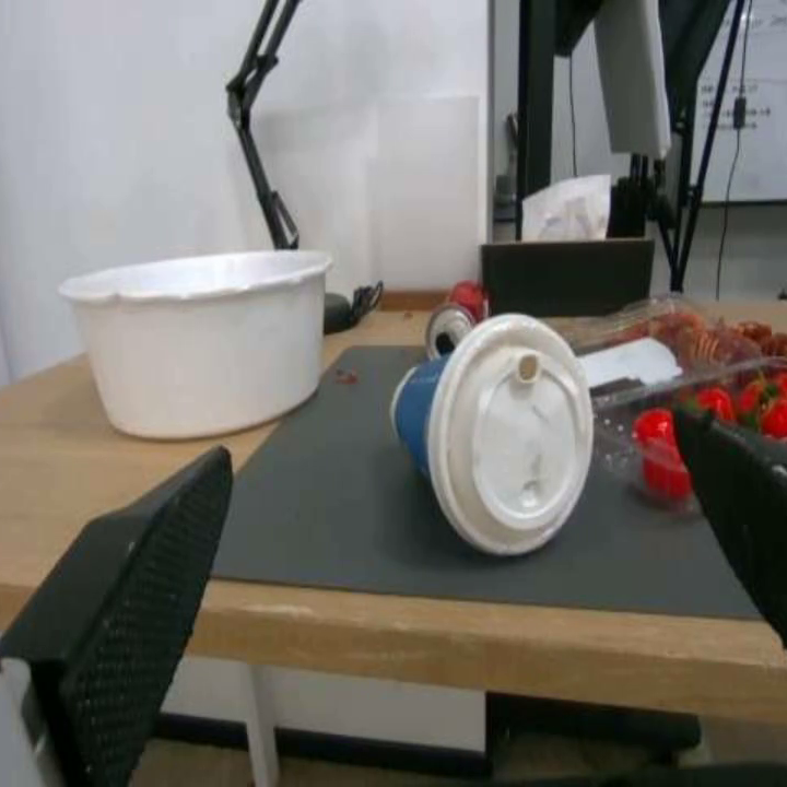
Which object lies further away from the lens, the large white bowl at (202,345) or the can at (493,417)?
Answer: The large white bowl, by depth.
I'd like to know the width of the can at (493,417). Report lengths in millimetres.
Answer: Close to 86 millimetres.
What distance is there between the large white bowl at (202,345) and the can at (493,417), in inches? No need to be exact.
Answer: ~9 inches
